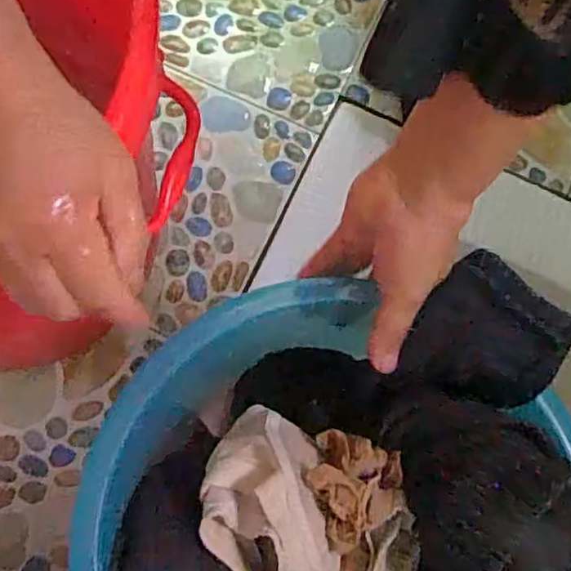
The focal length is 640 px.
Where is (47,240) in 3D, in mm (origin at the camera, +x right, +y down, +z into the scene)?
(-103, -20, 276)

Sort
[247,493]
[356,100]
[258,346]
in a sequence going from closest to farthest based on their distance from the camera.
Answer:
[247,493]
[258,346]
[356,100]

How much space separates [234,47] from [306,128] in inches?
5.59

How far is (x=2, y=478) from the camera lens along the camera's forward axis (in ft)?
2.208

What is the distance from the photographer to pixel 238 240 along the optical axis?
754 millimetres

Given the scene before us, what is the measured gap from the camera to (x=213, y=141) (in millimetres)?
776

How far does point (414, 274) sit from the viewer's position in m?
0.382

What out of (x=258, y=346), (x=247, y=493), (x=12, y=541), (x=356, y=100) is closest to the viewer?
(x=247, y=493)

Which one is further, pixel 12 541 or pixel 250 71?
pixel 250 71

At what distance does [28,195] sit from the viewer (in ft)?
0.884

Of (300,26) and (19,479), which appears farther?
(300,26)

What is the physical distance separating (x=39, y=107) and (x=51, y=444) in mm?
500

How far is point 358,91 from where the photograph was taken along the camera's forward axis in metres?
0.810

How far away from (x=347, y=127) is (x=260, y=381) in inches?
15.39

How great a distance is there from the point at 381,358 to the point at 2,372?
0.475 metres

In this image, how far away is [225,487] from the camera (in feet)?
1.348

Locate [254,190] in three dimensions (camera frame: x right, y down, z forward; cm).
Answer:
(-3.7, -11.3, 77.0)

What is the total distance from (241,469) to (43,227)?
21.9 cm

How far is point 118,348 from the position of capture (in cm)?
70.6

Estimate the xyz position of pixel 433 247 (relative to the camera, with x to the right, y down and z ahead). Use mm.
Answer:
(85, -21, 374)

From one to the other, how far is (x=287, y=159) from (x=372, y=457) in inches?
17.86

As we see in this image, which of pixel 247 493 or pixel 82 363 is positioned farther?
pixel 82 363

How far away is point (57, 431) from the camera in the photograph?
686 millimetres
